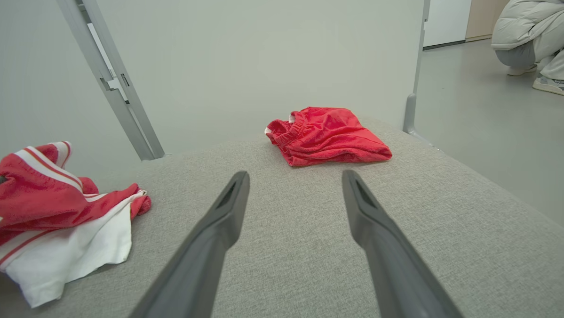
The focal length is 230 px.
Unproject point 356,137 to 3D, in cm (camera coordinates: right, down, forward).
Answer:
(10.9, -3.1, 33.6)

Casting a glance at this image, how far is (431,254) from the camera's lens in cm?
20.5

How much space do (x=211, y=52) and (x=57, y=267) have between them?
61.0cm

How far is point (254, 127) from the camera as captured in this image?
0.803 m

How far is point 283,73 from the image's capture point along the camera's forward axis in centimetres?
74.8

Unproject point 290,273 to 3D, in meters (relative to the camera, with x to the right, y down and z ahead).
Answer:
(0.008, 0.102, 0.208)

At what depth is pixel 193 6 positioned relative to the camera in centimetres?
60.6

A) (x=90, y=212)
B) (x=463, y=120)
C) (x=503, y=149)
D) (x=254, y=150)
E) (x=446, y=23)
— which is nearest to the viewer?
(x=90, y=212)

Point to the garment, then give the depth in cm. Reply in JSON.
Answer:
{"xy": [47, 198], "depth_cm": 21.9}

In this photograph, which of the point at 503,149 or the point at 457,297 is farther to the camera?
the point at 503,149

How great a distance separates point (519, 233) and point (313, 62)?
0.684 meters

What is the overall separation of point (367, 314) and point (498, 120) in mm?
2145

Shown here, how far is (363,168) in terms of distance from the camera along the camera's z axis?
325 millimetres

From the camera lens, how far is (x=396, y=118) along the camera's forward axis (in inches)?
37.61

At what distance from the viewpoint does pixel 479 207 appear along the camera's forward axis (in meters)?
0.241

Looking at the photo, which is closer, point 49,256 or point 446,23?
point 49,256

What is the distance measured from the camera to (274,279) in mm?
205

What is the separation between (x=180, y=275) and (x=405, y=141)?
403 mm
